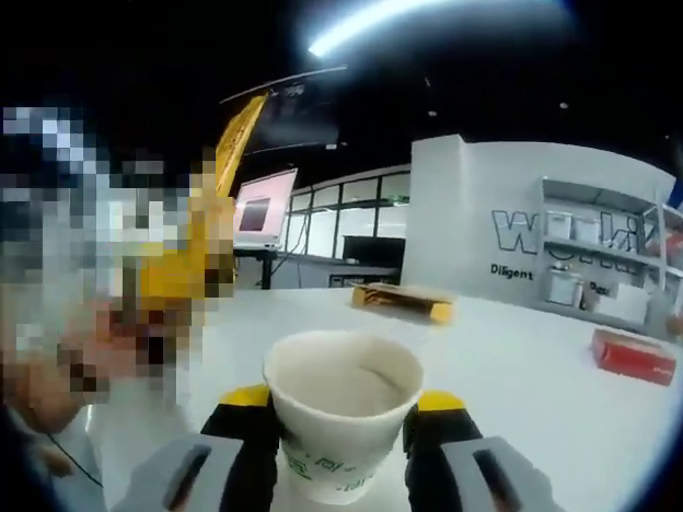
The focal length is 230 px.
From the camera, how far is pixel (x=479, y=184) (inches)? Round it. 93 in.
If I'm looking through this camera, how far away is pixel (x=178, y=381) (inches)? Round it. 6 in.
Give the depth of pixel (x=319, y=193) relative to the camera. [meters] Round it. 5.38 m.
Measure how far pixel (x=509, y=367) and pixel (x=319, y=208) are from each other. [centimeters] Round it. 528 cm.
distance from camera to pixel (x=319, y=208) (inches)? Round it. 209 in.
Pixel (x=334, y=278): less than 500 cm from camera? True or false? True.
